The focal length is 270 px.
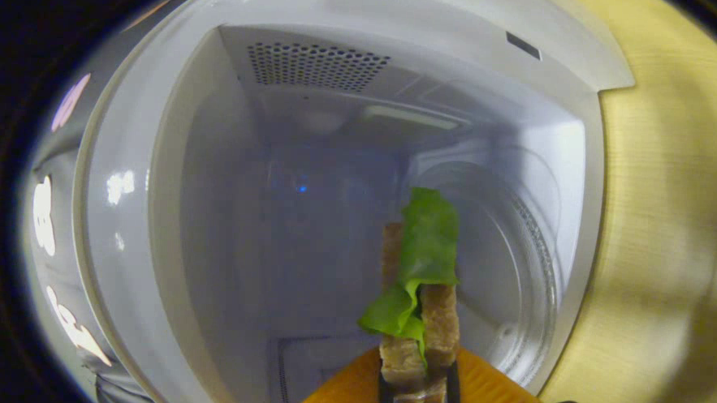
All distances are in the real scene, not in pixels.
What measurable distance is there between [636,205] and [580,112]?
7.9 cm

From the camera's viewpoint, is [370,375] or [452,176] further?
[452,176]

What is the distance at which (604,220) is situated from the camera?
11.7cm

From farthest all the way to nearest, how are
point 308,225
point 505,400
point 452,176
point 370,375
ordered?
point 308,225 > point 452,176 > point 370,375 > point 505,400

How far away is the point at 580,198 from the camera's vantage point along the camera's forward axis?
112 mm

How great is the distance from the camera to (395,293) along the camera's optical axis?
0.332ft

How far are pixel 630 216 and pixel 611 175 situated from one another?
0.036m

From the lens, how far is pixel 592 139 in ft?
0.362

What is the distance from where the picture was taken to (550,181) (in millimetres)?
134

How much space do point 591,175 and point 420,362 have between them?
0.156 m

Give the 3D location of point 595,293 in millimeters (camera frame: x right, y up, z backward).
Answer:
(166, -70, -114)

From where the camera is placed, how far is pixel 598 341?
9.9cm

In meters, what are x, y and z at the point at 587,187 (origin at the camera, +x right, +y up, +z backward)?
(0.135, 0.016, -0.111)

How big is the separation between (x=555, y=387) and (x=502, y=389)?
16.5 cm

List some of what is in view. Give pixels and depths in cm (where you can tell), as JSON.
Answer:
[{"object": "microwave", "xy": [349, 87]}, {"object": "sandwich", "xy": [418, 306], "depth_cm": 10.1}]

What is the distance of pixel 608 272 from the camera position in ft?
0.354

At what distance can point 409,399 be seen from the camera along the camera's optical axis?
0.085 meters

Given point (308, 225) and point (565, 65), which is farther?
point (308, 225)
